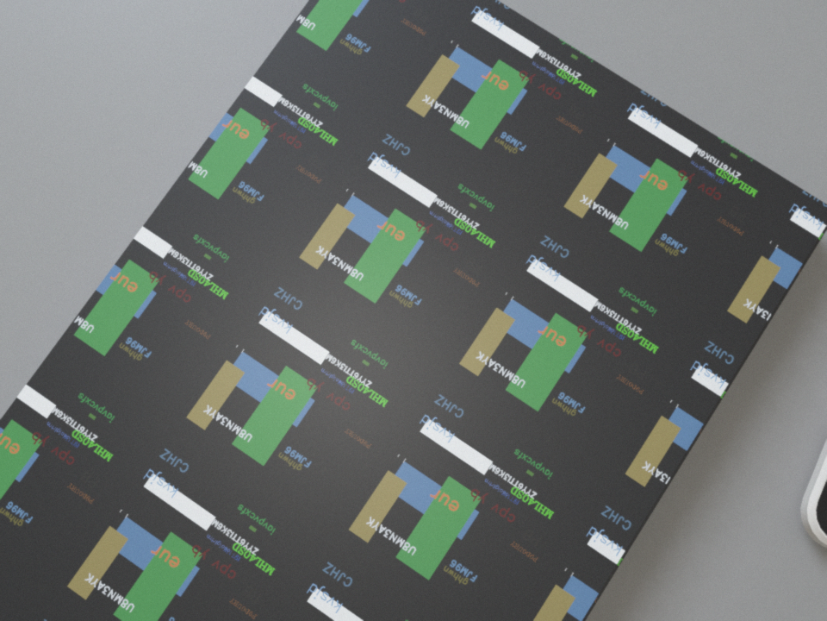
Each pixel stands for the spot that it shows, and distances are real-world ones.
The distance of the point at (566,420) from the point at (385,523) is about 5.8 cm.
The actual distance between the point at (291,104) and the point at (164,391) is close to 9.2 cm.
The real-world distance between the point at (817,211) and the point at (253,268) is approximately 16.5 cm.
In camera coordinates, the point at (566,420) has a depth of 28.5 cm.
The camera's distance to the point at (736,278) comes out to 29.2 cm.
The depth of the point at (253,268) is 29.3 cm.
